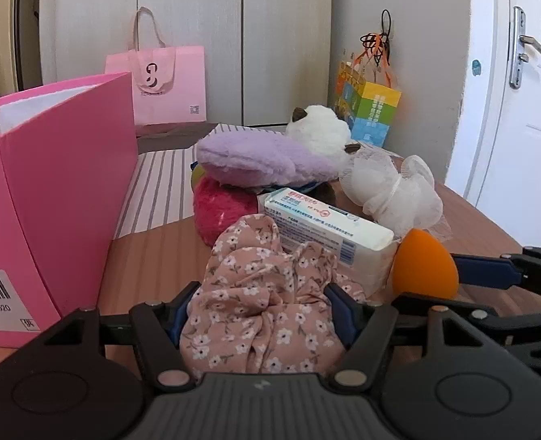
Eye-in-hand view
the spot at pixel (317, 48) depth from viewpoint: 85.4 cm.
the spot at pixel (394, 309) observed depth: 9.6 cm.
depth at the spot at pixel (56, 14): 54.4 cm.
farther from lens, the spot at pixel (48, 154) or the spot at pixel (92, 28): The spot at pixel (92, 28).
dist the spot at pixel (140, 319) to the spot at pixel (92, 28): 89.8 cm.
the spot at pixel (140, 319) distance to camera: 8.5 cm.
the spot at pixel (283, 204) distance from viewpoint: 16.3 cm.
